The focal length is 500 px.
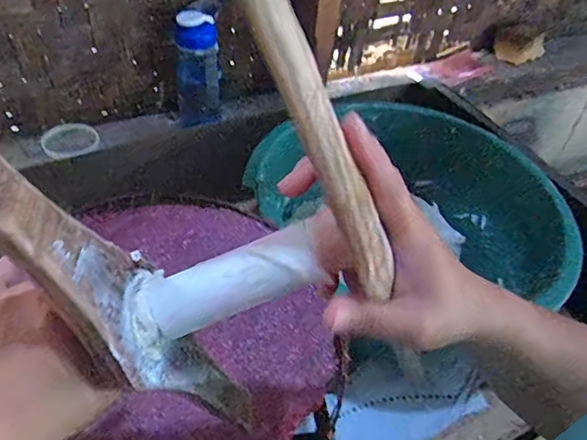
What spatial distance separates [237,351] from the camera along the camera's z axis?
487 mm

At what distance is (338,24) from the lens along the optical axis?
0.965m

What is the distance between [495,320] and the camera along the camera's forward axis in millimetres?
285

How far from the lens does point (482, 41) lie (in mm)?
1129

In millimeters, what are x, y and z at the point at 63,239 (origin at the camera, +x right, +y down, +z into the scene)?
(-99, 8, 215)

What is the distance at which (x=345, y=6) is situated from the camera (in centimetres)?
95.7

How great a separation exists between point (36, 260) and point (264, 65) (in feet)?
2.521

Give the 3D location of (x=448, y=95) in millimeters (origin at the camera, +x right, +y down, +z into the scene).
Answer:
(277, -222, 892)

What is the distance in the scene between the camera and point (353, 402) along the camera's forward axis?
0.678m

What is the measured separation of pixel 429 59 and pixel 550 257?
54.9 centimetres

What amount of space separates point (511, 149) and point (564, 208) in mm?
122

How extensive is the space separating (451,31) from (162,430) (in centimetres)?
102.0

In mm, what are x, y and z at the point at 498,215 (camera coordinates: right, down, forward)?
(331, -7, 807)

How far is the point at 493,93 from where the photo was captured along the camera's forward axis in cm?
113.5

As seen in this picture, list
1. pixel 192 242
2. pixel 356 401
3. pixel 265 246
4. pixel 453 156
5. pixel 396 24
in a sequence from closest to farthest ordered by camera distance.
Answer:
pixel 265 246 < pixel 192 242 < pixel 356 401 < pixel 453 156 < pixel 396 24

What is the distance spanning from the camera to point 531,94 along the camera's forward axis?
1159mm

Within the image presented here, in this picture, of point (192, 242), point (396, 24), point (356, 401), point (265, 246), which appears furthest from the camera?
point (396, 24)

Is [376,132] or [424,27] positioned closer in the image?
[376,132]

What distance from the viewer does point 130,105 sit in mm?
865

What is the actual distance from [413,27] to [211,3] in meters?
0.473

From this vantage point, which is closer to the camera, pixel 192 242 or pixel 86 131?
pixel 192 242

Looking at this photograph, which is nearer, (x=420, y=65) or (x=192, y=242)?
(x=192, y=242)

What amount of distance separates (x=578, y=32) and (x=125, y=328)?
1433 mm
